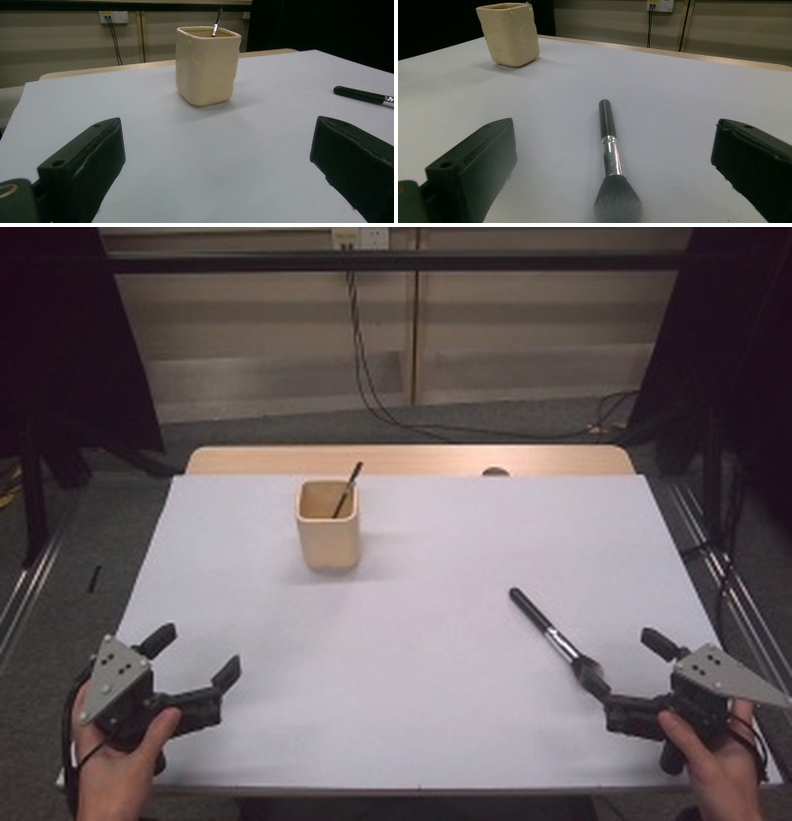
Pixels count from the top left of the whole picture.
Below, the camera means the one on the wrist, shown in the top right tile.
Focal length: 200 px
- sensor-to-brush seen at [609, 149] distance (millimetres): 193
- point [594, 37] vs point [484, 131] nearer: point [484, 131]
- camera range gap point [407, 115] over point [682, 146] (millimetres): 66
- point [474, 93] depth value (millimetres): 326
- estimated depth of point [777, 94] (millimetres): 285
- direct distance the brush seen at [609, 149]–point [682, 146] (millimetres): 80
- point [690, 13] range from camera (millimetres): 1293
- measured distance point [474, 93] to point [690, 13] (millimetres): 1398
